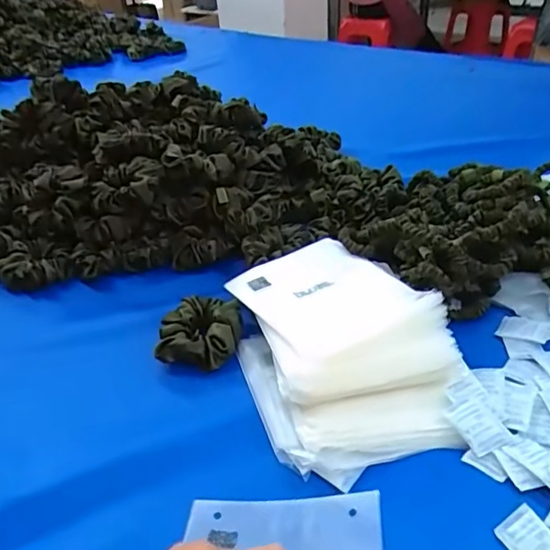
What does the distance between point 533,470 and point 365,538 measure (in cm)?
13.9

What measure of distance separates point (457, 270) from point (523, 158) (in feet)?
1.969

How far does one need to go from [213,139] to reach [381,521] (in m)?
0.518

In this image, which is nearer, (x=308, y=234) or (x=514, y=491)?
(x=514, y=491)

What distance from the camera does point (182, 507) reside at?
0.394 meters

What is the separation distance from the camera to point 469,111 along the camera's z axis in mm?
1414

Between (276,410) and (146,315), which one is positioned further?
(146,315)

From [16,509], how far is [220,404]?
176 millimetres

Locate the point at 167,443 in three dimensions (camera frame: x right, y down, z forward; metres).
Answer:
(-0.091, 0.142, 0.449)

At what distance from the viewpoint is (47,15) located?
1725 mm

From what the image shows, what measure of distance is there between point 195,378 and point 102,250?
0.238m

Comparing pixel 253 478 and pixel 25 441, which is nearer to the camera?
pixel 253 478

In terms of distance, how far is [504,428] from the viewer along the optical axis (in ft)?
1.379

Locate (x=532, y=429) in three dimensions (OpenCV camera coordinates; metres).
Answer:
(0.205, 0.123, 0.423)

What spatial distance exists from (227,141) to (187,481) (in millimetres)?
449

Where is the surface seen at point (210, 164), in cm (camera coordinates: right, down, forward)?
(-7.9, -13.6, 65.5)

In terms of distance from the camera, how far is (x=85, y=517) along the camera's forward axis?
0.381m

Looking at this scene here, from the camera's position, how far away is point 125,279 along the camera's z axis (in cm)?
65.1

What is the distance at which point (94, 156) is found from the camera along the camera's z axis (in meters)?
0.703

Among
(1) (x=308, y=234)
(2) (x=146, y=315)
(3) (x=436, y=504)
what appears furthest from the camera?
(1) (x=308, y=234)

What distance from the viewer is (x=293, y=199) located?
0.747 metres

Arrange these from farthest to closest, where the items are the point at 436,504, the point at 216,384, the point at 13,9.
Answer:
the point at 13,9 → the point at 216,384 → the point at 436,504

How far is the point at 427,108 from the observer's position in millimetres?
1451
